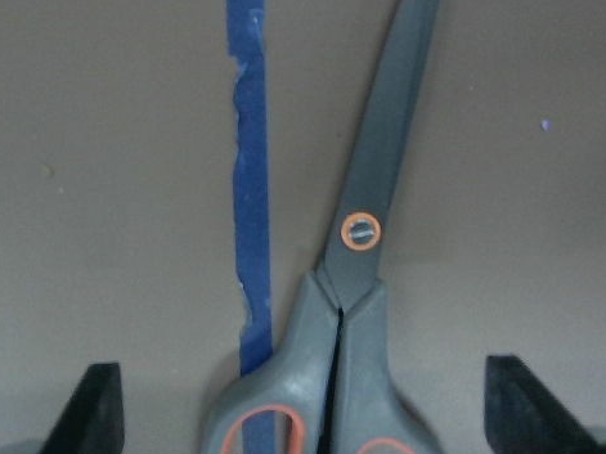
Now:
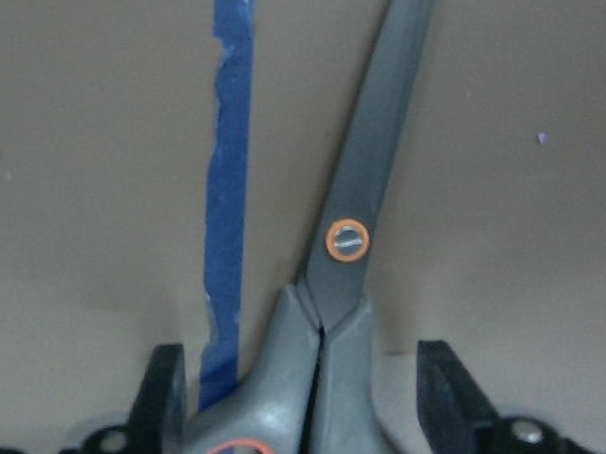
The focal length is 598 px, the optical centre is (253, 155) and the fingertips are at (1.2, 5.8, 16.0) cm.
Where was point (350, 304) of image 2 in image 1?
[365, 287]
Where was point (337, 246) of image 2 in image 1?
[352, 237]
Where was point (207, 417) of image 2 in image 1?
[243, 384]
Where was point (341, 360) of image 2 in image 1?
[359, 337]
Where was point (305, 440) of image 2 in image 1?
[329, 407]
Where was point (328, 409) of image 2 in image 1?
[348, 380]
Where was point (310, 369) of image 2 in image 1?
[331, 345]
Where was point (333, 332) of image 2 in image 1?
[350, 312]
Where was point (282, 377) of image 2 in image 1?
[305, 352]
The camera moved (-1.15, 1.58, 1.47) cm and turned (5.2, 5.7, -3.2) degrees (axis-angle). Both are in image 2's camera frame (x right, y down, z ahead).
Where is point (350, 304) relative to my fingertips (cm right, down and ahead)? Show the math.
Same point in image 1: (365, 287)
Lens distortion: small
Corrected for the turn = (365, 287) rotated by (-5.2, -5.7, 3.2) degrees = (297, 348)
Disparity in x = 297 - 350 = -53 px
Pixels from centre = 297 - 253 = 44 px
Depth = (focal length · move right - pixels from centre · move ahead) / disparity = (598 · (-1.15) - 44 · 1.47) / (-53) = (-687.7 - 64.68) / (-53) = -752.38 / (-53) = 14.2 cm
Right of the camera = (x - centre x) · depth / focal length = (350 - 253) · 14.2 / 598 = 2.3 cm
Down from the camera = (y - centre y) · depth / focal length = (304 - 155) · 14.2 / 598 = 3.5 cm
Offset = (right, down, depth) - fingertips = (2.3, 3.5, 14.2) - (1.2, 5.8, 16.0) = (1.1, -2.3, -1.8) cm
Is that point where the fingertips would close? no
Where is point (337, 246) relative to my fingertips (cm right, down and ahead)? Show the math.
Same point in image 1: (352, 237)
Lens distortion: small
Corrected for the turn = (352, 237) rotated by (-5.2, -5.7, 3.2) degrees = (287, 296)
Disparity in x = 287 - 337 = -50 px
Pixels from centre = 287 - 253 = 34 px
Depth = (focal length · move right - pixels from centre · move ahead) / disparity = (598 · (-1.15) - 34 · 1.47) / (-50) = (-687.7 - 49.98) / (-50) = -737.68 / (-50) = 14.8 cm
Right of the camera = (x - centre x) · depth / focal length = (337 - 253) · 14.8 / 598 = 2.1 cm
Down from the camera = (y - centre y) · depth / focal length = (246 - 155) · 14.8 / 598 = 2.3 cm
Offset = (right, down, depth) - fingertips = (2.1, 2.3, 14.8) - (1.2, 5.8, 16.0) = (0.9, -3.5, -1.2) cm
Is that point where the fingertips would close? no
